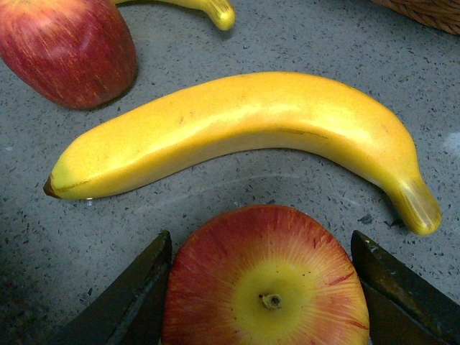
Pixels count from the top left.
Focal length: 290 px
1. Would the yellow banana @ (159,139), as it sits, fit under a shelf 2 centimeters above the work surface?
No
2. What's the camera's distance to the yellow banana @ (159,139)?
13.6 centimeters
